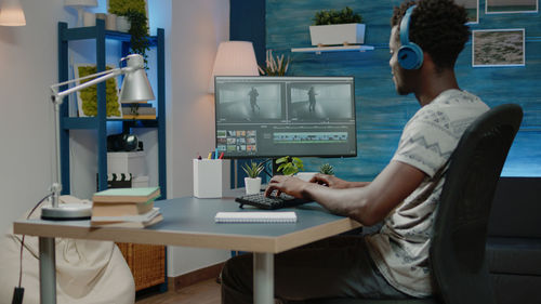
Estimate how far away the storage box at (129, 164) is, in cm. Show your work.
Edge pixels: (107, 165), (147, 164)
Actual size ~ 25.0 cm
Size in pixels = sqrt((147 - 107)**2 + (165 - 164)**2) = 40 px
Focal length ~ 650 px
Distance = focal length * actual size / size in pixels = 650 * 25.0 / 40 = 406.2 cm
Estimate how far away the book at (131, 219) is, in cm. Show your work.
Edge pixels: (91, 225), (161, 214)
Actual size ~ 19.1 cm
Size in pixels = sqrt((161 - 91)**2 + (225 - 214)**2) = 71 px
Distance = focal length * actual size / size in pixels = 650 * 19.1 / 71 = 174.9 cm
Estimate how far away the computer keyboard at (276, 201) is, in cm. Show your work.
Edge pixels: (235, 198), (306, 203)
Actual size ~ 23.4 cm
Size in pixels = sqrt((306 - 235)**2 + (203 - 198)**2) = 71 px
Distance = focal length * actual size / size in pixels = 650 * 23.4 / 71 = 214.2 cm
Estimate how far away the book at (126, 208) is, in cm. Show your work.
Edge pixels: (91, 209), (152, 208)
Actual size ~ 16.2 cm
Size in pixels = sqrt((152 - 91)**2 + (209 - 208)**2) = 61 px
Distance = focal length * actual size / size in pixels = 650 * 16.2 / 61 = 172.6 cm
